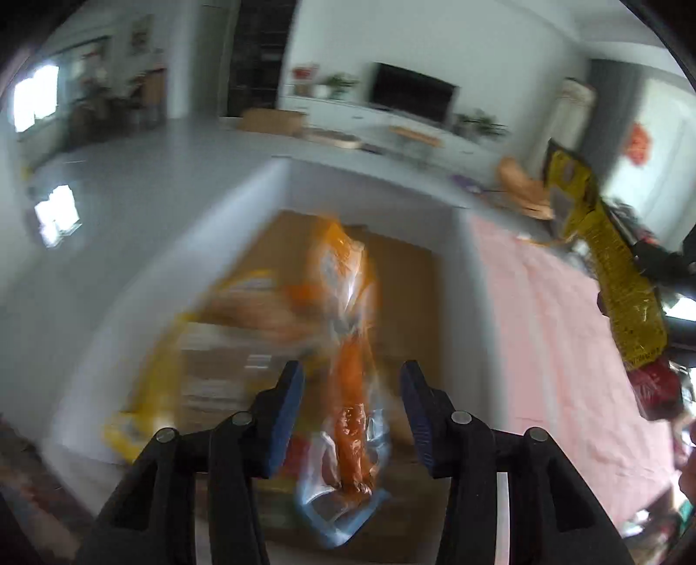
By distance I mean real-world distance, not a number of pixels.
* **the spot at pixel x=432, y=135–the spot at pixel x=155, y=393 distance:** 284.8 cm
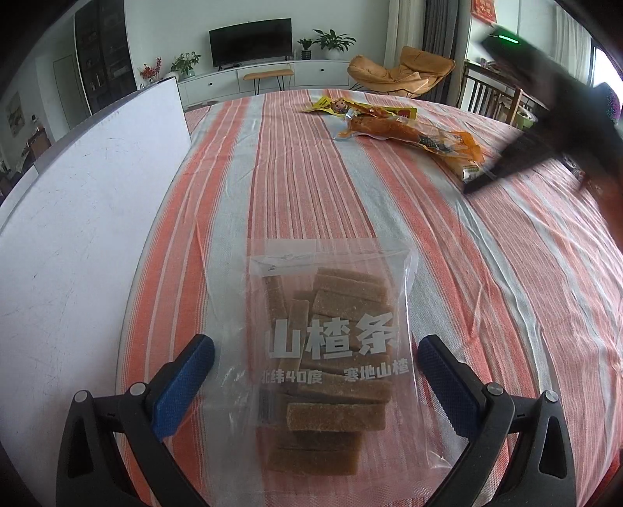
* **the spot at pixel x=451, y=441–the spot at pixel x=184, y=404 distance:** 11.9 cm
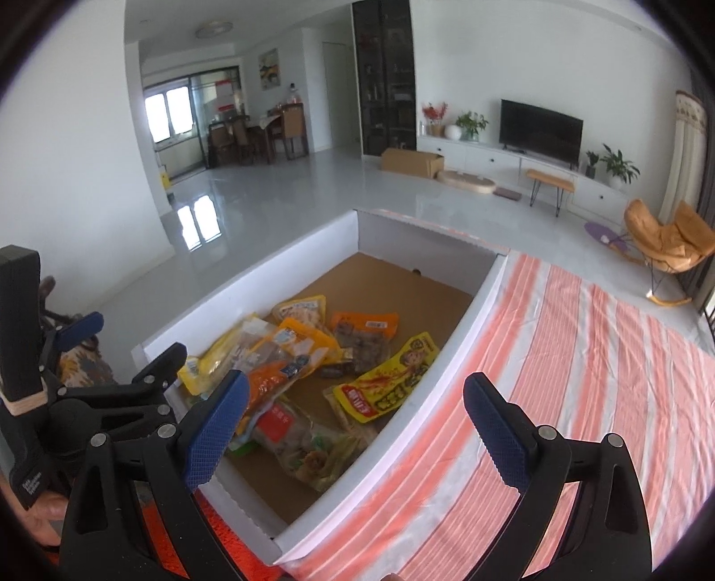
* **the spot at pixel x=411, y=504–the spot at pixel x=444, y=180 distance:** 272.7 cm
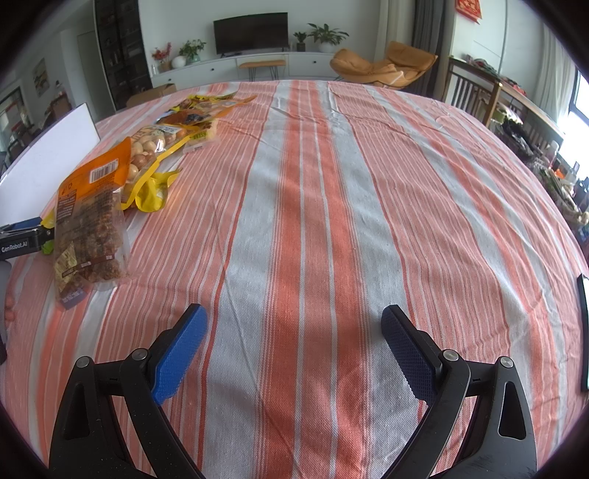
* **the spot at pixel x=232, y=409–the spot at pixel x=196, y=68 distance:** 301.0 cm
